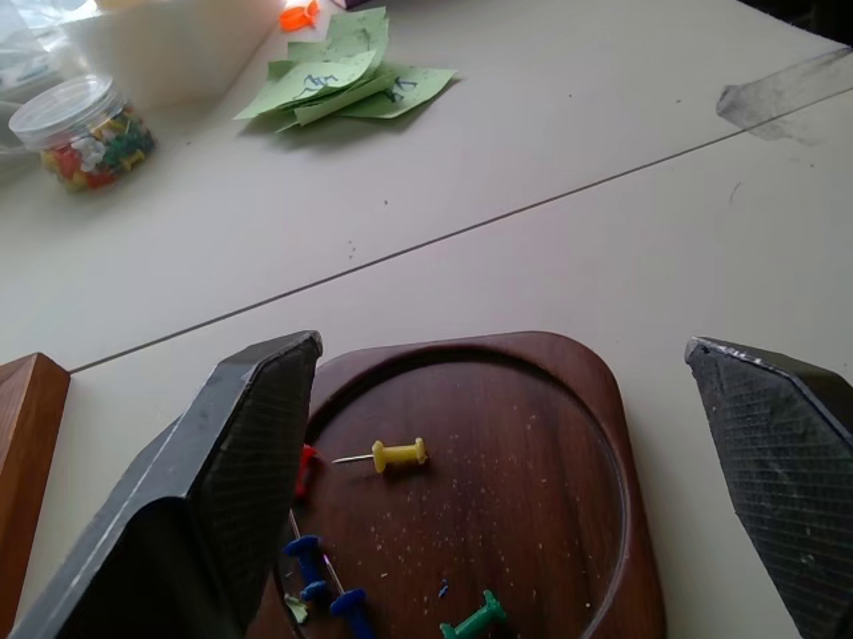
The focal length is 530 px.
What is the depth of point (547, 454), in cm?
13.4
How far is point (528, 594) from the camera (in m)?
0.116
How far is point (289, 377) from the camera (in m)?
0.083
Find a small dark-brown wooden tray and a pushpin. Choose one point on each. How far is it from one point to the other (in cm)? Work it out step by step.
Small dark-brown wooden tray: at (523, 509), depth ≈ 12.8 cm
Pushpin: at (489, 613), depth ≈ 11.4 cm
Difference across the image ≈ 2.1 cm
Depth difference = 12.8 − 11.4 = 1.4 cm
Distance = √(difference across the image² + depth difference²) = √(2.1² + 1.4²) = 2.5 cm
